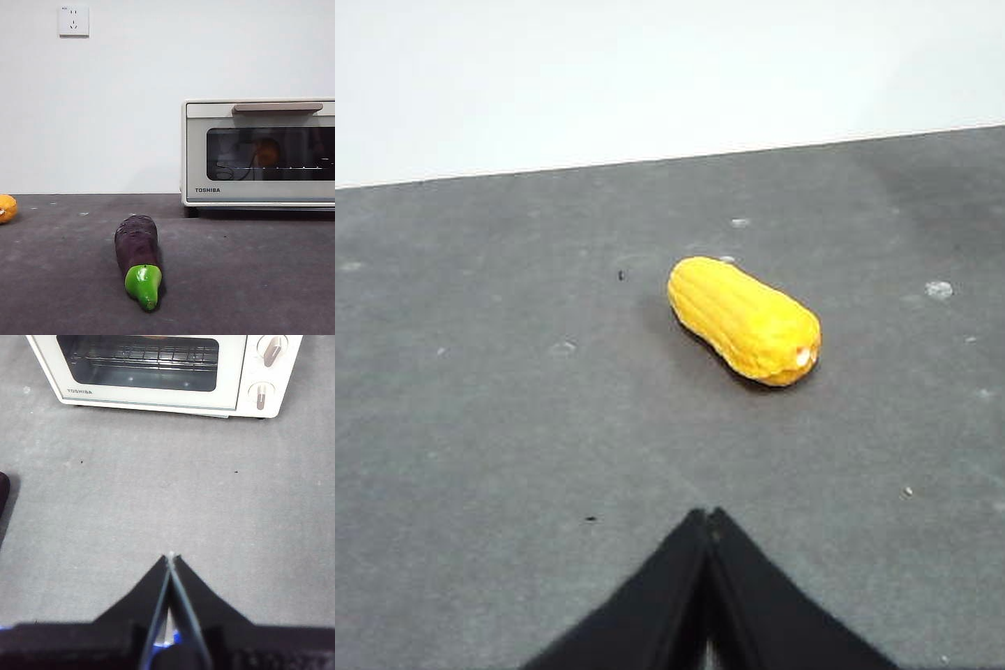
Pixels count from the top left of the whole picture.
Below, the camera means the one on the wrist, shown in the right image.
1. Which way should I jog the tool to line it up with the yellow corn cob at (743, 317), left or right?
right
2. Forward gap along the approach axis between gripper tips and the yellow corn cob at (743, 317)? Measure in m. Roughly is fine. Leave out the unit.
0.25
